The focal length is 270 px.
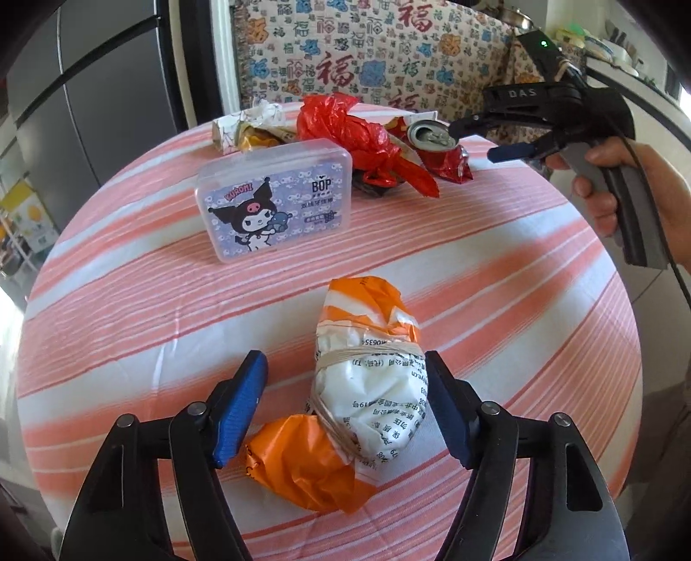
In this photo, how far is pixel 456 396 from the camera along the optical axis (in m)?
0.077

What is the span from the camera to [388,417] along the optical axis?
3.02 inches

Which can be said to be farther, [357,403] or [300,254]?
[300,254]

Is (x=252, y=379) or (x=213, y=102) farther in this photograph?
(x=213, y=102)

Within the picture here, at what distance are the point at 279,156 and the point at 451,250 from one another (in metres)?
0.127

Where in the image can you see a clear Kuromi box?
(271,198)

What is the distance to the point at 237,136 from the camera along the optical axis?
19.2 cm

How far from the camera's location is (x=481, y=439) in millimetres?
61

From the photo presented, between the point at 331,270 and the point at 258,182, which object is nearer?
the point at 258,182

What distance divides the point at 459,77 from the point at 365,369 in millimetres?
998

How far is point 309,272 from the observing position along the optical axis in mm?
156

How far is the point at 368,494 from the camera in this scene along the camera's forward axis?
0.067 metres

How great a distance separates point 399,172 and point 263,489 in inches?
8.03

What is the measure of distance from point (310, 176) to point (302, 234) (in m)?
0.040

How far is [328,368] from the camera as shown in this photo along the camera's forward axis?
0.087 meters

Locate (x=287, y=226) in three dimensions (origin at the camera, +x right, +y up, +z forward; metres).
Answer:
(-0.034, 0.035, 0.157)

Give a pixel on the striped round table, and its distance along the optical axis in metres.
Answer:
[129, 310], 0.132 metres

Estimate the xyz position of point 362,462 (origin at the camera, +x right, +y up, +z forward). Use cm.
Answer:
(0.6, -5.8, 7.2)

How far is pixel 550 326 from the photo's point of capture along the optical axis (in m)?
0.137
